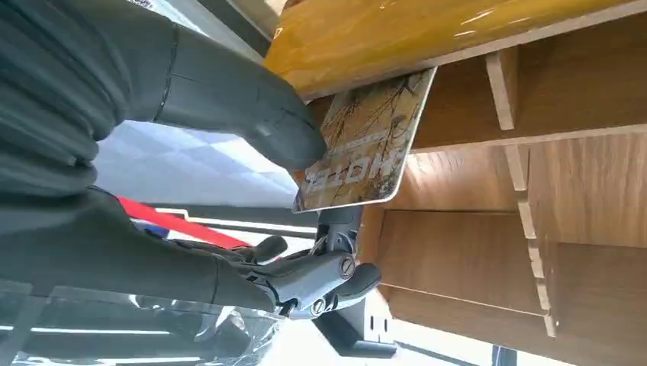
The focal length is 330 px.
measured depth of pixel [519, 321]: 193 mm.
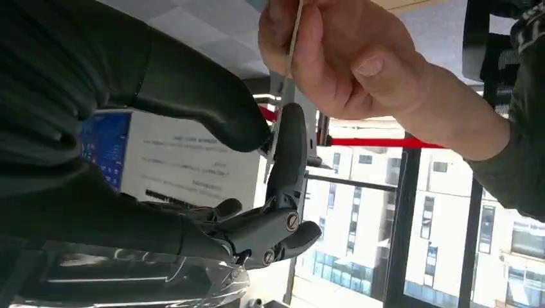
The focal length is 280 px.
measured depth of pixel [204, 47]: 2759 mm.
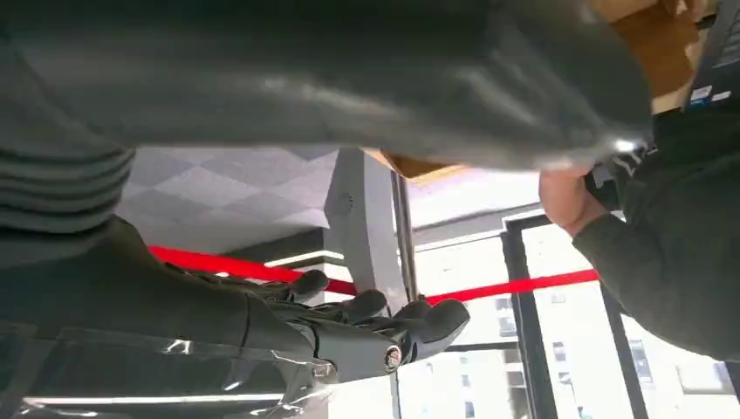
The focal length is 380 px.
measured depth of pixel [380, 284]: 1321 mm.
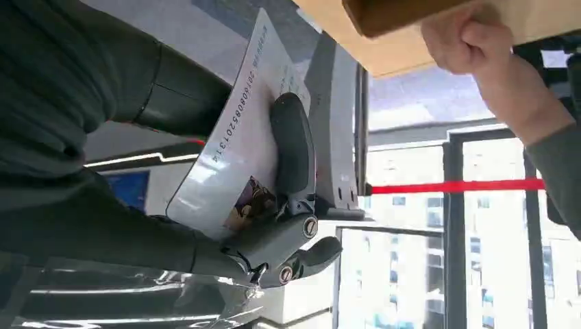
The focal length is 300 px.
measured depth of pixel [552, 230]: 2628 mm.
